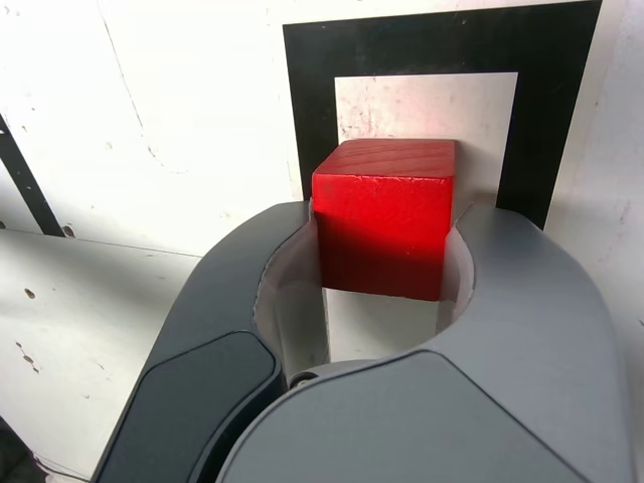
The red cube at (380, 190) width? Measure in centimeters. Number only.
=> 3.9
